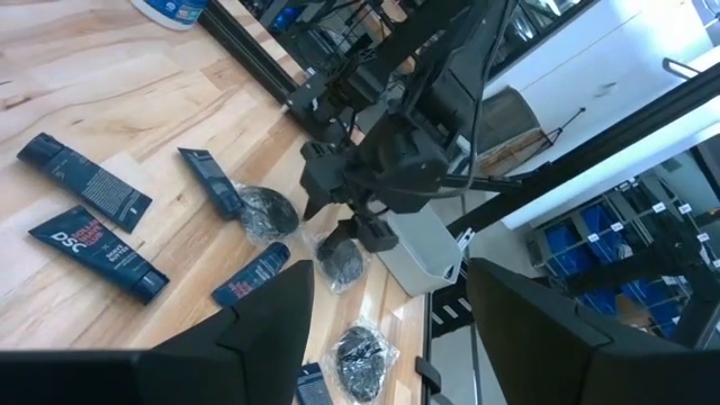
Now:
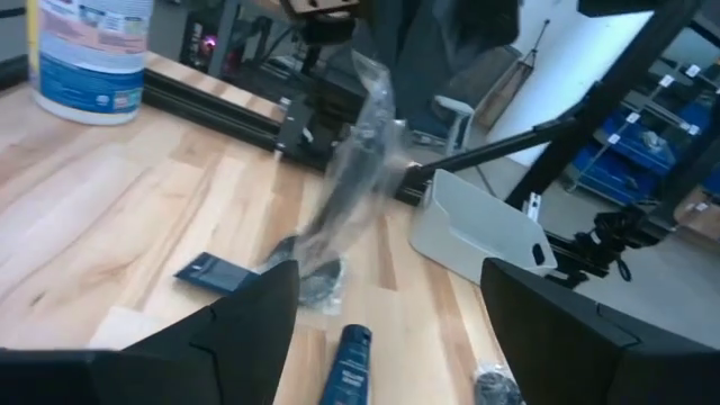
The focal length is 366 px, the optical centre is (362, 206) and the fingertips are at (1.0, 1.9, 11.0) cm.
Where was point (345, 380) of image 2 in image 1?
[257, 272]
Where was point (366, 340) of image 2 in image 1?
[284, 257]
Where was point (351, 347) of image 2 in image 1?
[272, 254]
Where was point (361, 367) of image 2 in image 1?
[272, 270]
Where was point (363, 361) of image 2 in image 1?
[276, 268]
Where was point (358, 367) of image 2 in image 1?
[270, 269]
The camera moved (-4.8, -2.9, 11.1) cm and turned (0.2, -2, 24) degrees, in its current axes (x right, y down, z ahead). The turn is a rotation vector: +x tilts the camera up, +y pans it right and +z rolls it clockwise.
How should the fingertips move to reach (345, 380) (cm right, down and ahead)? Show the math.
Match in image 1: (257, 272)
Lens distortion: small
With the camera's turn undone = (257, 272) rotated by (-0.2, 2, -24) degrees = (306, 307)
Disparity in y = 307 - 380 = -73 px
Pixels from centre = 307 - 206 = 101 px
Depth = (focal length * move down - pixels from centre * move ahead) / disparity = (366 * (-2.9) - 101 * 11.1) / (-73) = (-1061.4 - 1121.1) / (-73) = -2182.5 / (-73) = 29.9 cm
Right of the camera ≈ -1.4 cm
Down from the camera ≈ 14.4 cm
Offset = (right, down, depth) - fingertips = (-1.4, 14.4, 29.9) - (1.0, 1.9, 11.0) = (-2.4, 12.5, 18.9) cm
Would closing now pinch that exact spot? no
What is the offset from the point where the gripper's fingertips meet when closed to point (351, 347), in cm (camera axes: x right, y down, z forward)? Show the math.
Match in image 1: (272, 254)
Lens distortion: small
With the camera's turn undone = (272, 254) rotated by (-0.2, 2, -24) degrees = (312, 285)
Disparity in y = 285 - 347 = -62 px
Pixels from centre = 285 - 206 = 79 px
Depth = (focal length * move down - pixels from centre * move ahead) / disparity = (366 * (-2.9) - 79 * 11.1) / (-62) = (-1061.4 - 876.9) / (-62) = -1938.3 / (-62) = 31.3 cm
Right of the camera = (x - centre x) * depth / focal length = (351 - 362) * 31.3 / 366 = -0.9 cm
Down from the camera = (y - centre y) * depth / focal length = (347 - 206) * 31.3 / 366 = 12.1 cm
Offset = (right, down, depth) - fingertips = (-0.9, 12.1, 31.3) - (1.0, 1.9, 11.0) = (-1.9, 10.2, 20.3) cm
Would closing now pinch that exact spot? no
